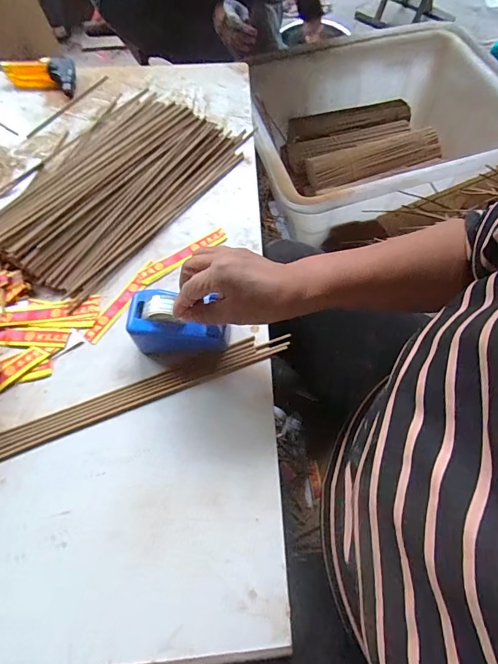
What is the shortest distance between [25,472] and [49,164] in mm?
409

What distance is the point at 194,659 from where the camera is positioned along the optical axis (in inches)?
13.94

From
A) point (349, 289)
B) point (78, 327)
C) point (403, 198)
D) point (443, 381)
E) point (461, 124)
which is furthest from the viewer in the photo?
point (461, 124)

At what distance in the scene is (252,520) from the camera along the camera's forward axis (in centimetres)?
38.5

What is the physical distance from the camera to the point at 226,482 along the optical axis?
400mm

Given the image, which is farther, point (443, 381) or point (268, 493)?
point (268, 493)

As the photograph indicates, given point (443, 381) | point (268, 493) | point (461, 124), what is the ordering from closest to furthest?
point (443, 381) < point (268, 493) < point (461, 124)

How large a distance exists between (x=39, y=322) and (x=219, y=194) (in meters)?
0.27

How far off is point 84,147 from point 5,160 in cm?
11.5

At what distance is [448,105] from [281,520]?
2.983 feet

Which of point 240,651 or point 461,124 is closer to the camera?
point 240,651

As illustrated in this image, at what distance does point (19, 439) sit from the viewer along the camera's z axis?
1.404 ft

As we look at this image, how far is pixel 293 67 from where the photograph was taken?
82.7 cm

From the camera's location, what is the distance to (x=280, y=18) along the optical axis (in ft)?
2.92

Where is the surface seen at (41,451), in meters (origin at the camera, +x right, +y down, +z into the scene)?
(-0.201, 0.114, 0.422)

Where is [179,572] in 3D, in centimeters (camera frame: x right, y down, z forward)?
(-5.8, 20.7, 37.1)

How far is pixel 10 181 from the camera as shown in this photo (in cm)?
56.5

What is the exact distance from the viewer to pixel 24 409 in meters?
0.44

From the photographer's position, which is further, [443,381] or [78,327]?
[78,327]

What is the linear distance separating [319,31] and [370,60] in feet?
1.70

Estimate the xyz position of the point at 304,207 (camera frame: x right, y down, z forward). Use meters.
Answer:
(0.097, -0.217, 0.669)

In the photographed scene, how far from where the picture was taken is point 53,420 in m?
0.43

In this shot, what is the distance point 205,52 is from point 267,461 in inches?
35.66
